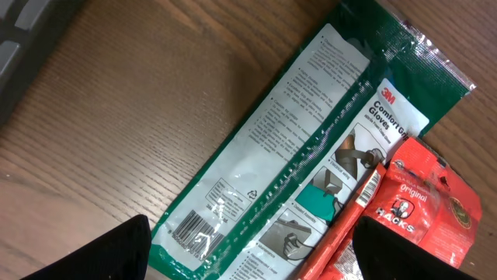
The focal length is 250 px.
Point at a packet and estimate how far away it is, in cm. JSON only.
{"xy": [368, 86], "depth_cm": 21.5}
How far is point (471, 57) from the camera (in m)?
0.235
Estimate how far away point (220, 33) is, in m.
0.215
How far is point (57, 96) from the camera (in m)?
0.210
